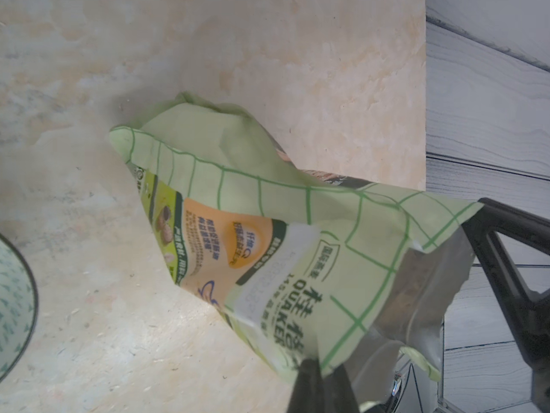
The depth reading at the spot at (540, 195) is 0.40 m.
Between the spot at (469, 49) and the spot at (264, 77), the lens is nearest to the spot at (264, 77).
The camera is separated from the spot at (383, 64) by 0.38 m.
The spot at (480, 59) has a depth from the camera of 0.41 m.
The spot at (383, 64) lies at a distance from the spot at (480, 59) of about 0.18 m.
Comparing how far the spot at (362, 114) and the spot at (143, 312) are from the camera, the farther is the spot at (362, 114).
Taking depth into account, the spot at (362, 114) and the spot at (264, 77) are 0.15 m apart.
